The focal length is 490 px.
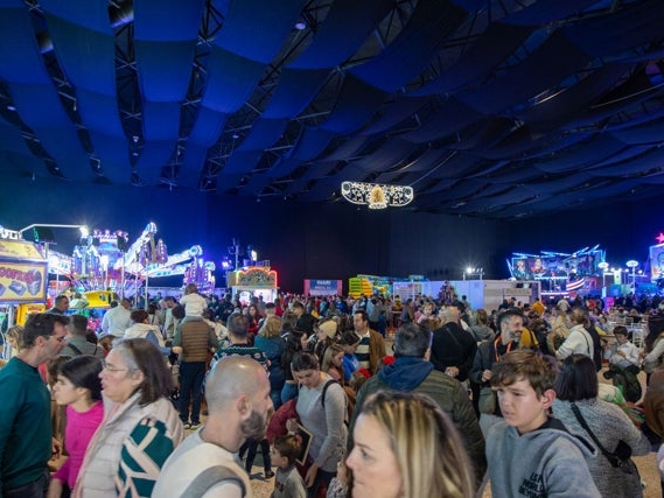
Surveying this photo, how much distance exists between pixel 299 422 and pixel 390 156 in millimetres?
16494

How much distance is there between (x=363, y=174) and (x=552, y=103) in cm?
935

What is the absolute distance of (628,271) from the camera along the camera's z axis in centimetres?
2663

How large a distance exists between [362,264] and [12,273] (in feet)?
75.8

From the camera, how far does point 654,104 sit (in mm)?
17858

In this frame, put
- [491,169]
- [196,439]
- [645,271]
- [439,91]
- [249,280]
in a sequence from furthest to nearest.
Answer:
[645,271] → [491,169] → [249,280] → [439,91] → [196,439]

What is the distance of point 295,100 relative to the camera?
1228 cm

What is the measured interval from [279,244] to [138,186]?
24.8 ft

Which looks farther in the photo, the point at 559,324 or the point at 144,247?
the point at 144,247

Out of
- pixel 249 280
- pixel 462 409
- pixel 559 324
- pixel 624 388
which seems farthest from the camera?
pixel 249 280

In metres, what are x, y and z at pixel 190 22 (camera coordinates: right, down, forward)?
(-2.41, -3.86, 8.32)

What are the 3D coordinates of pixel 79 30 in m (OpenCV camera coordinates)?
(-4.39, -3.80, 8.43)

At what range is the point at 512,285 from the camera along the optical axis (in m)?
18.8

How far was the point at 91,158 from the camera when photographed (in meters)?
17.7

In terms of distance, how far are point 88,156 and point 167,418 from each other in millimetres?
16177

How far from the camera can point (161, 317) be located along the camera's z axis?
955cm

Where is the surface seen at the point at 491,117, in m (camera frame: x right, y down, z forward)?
(4.97, -4.12, 15.61)

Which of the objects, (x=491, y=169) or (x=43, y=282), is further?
(x=491, y=169)

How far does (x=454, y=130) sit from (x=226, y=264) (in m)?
12.5

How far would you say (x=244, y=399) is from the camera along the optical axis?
1405mm

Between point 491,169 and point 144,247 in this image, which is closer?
point 144,247

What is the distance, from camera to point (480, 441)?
2.61 m

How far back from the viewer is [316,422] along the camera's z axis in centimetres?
293
